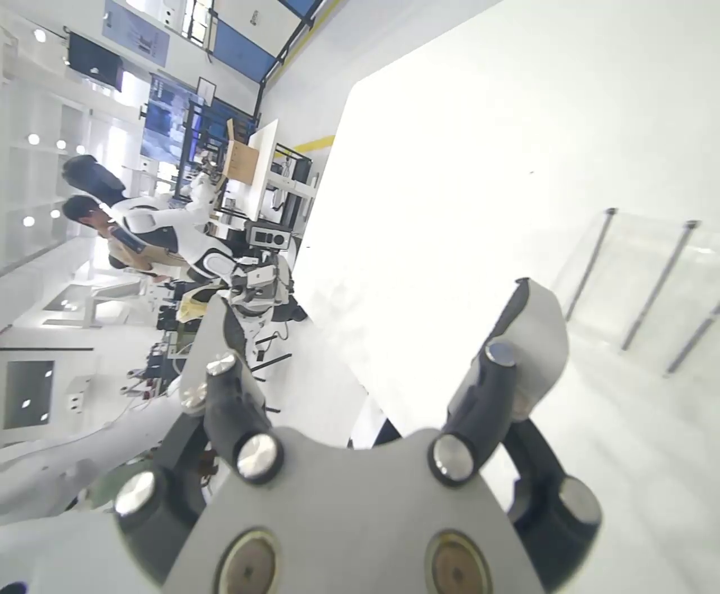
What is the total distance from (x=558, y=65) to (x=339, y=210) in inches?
16.78

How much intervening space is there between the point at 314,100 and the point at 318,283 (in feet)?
8.896

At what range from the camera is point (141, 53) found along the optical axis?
368.2cm

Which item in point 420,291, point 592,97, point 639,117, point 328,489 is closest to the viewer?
point 328,489

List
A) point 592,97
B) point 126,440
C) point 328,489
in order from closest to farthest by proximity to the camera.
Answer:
point 328,489, point 592,97, point 126,440

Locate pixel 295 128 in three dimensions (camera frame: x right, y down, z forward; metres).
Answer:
(-0.800, -1.802, 2.933)

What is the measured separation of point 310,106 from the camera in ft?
8.659

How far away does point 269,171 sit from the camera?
4.977 ft

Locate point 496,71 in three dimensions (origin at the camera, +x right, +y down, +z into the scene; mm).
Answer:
(168, -271, 324)

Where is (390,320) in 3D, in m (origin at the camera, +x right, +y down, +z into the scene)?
(0.042, 0.059, 0.409)

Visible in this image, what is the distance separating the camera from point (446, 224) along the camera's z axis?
35.5 cm

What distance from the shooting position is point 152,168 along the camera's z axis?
4.379m

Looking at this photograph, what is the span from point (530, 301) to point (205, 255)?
2.029 meters

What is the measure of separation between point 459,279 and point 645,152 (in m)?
0.189

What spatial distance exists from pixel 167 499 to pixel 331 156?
2.433 ft

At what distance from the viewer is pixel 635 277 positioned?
202 millimetres

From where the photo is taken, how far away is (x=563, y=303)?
0.236 m

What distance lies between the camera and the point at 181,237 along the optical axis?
1.608 m

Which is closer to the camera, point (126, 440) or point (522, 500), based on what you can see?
point (522, 500)

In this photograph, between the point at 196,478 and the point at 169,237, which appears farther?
the point at 169,237

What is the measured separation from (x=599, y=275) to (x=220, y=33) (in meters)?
5.397

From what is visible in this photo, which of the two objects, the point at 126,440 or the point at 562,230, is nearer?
the point at 562,230

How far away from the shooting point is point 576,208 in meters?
0.240
